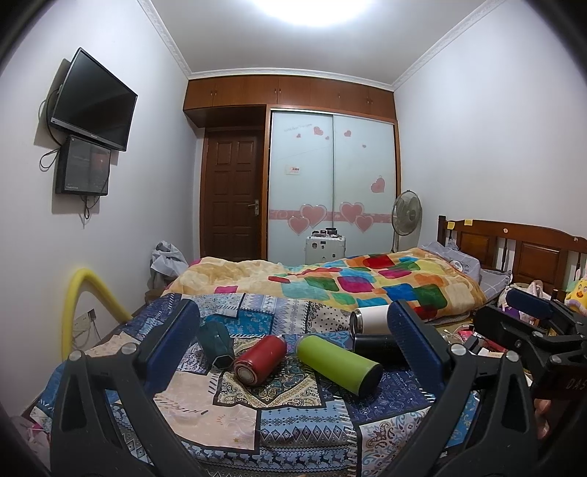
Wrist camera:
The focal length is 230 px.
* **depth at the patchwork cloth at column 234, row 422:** 0.23 m
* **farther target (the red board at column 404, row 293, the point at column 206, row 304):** No red board in view
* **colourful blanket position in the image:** column 359, row 282
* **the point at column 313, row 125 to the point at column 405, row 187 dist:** 1.24 m
